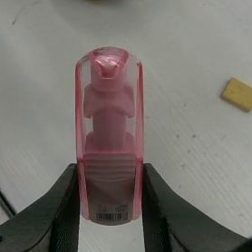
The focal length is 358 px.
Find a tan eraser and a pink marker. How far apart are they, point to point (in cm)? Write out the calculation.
Tan eraser: pixel (241, 93), depth ≈ 35.3 cm
Pink marker: pixel (108, 130), depth ≈ 12.2 cm
Difference in the image plane ≈ 13.2 cm
Depth difference = 35.3 - 12.2 = 23.1 cm
Distance = √(difference in the image plane² + depth difference²) = √(13.2² + 23.1²) = 26.6 cm
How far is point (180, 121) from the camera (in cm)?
36.3
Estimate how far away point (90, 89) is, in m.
0.110
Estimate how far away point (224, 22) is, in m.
0.380
